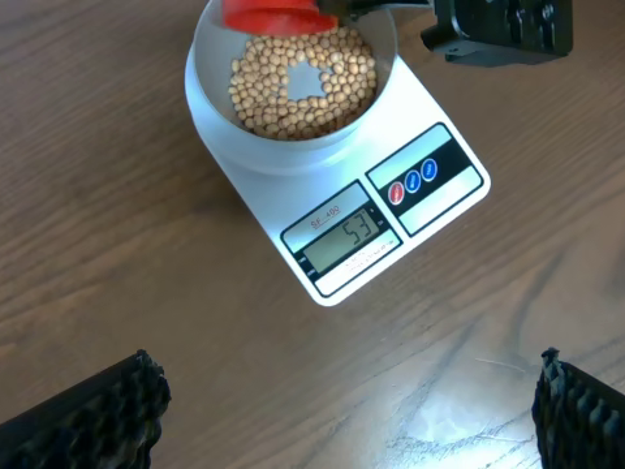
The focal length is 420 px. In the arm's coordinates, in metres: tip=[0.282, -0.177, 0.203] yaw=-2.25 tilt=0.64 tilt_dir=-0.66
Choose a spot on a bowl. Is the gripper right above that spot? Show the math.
Bowl: at (205, 116)
Going straight down, the gripper lands at: (356, 335)
Error right in the image ≈ -0.091 m
Error up in the image ≈ 0.130 m
Image right, in the arm's axes = (cos(yaw), sin(yaw)) = (cos(-2.25), sin(-2.25)) = (-0.628, -0.778)
Image up, in the arm's axes = (-sin(yaw), cos(yaw)) = (0.778, -0.628)
Move = error right * image right + error up * image up = -0.091 * (-0.628, -0.778) + 0.130 * (0.778, -0.628) = (0.158, -0.011) m
New position = tip + move = (0.282, -0.177) + (0.158, -0.011) = (0.440, -0.188) m
Length of the move = sqrt(0.158^2 + (-0.011)^2) = 0.158 m
Lined up (within 0.02 m)? 0.158 >= 0.02, so no
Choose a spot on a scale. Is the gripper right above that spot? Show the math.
Scale: at (264, 196)
Going straight down, the gripper lands at: (356, 335)
Error right in the image ≈ -0.063 m
Error up in the image ≈ 0.094 m
Image right, in the arm's axes = (cos(yaw), sin(yaw)) = (cos(-2.25), sin(-2.25)) = (-0.628, -0.778)
Image up, in the arm's axes = (-sin(yaw), cos(yaw)) = (0.778, -0.628)
Move = error right * image right + error up * image up = -0.063 * (-0.628, -0.778) + 0.094 * (0.778, -0.628) = (0.113, -0.010) m
New position = tip + move = (0.282, -0.177) + (0.113, -0.010) = (0.395, -0.187) m
Length of the move = sqrt(0.113^2 + (-0.010)^2) = 0.113 m
Lined up (within 0.02 m)? 0.113 >= 0.02, so no
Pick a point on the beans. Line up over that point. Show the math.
Beans: at (271, 97)
Going straight down, the gripper lands at: (356, 335)
Error right in the image ≈ -0.056 m
Error up in the image ≈ 0.155 m
Image right, in the arm's axes = (cos(yaw), sin(yaw)) = (cos(-2.25), sin(-2.25)) = (-0.628, -0.778)
Image up, in the arm's axes = (-sin(yaw), cos(yaw)) = (0.778, -0.628)
Move = error right * image right + error up * image up = -0.056 * (-0.628, -0.778) + 0.155 * (0.778, -0.628) = (0.156, -0.054) m
New position = tip + move = (0.282, -0.177) + (0.156, -0.054) = (0.438, -0.231) m
Length of the move = sqrt(0.156^2 + (-0.054)^2) = 0.165 m
Lined up to begin with (within 0.02 m)? 0.165 >= 0.02, so no
